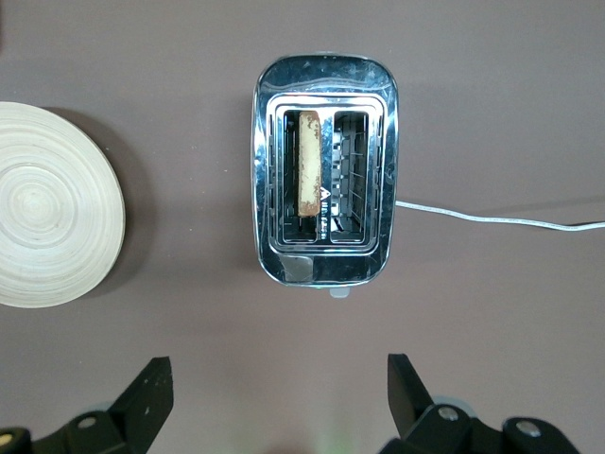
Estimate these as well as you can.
| the point at (x=414, y=421) depth estimate | 4.5 inches. |
| measured depth of the point at (x=488, y=225) | 22.9 inches. |
| viewer distance to the point at (x=165, y=256) | 23.1 inches. |
| d_depth(the point at (x=145, y=154), the point at (x=332, y=222)) | 3.0 inches. |
